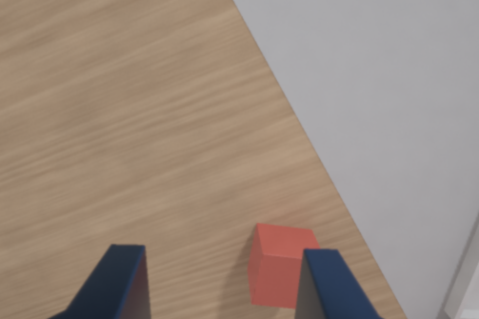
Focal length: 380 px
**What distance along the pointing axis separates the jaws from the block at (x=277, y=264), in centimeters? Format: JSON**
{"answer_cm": 11.6}

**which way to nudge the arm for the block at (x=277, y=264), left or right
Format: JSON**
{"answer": "right"}

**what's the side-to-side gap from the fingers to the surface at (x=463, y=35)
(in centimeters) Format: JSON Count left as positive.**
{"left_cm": -13.3}

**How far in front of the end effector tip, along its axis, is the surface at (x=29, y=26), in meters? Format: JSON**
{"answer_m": 0.152}

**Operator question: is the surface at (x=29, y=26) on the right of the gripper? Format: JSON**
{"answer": false}

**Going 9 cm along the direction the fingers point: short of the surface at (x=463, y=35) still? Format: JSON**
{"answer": true}

